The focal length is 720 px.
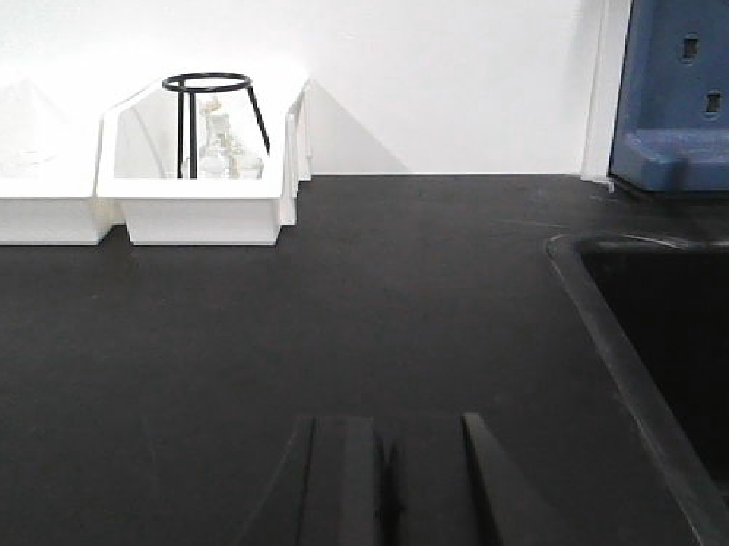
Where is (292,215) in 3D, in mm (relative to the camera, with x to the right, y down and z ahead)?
(-68, -55, 689)

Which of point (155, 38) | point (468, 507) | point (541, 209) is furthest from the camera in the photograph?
point (155, 38)

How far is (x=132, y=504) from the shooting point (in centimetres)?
35.4

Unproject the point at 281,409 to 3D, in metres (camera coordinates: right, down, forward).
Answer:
(-0.048, 0.079, 0.421)

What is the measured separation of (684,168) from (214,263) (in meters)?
0.457

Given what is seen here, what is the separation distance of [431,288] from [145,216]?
0.845 ft

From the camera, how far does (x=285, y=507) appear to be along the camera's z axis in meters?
0.091

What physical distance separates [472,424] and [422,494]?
20 mm

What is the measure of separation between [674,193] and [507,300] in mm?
289

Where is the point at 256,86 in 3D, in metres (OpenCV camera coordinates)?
(-0.116, -0.200, 0.783)

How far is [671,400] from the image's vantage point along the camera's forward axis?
0.692 metres

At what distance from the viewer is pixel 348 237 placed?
65.9cm

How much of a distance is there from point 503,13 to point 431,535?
2.449ft

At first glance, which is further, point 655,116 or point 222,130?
point 655,116

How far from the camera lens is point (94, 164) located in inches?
24.15

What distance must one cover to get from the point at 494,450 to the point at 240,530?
0.262 meters

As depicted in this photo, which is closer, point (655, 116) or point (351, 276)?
point (351, 276)

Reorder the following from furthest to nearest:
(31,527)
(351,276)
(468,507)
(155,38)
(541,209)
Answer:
(155,38), (541,209), (351,276), (31,527), (468,507)

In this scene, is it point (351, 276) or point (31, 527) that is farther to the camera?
point (351, 276)

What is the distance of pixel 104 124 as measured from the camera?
24.51 inches

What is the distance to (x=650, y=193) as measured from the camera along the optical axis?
731mm

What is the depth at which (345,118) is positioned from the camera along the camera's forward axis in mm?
810

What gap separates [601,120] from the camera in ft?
2.586
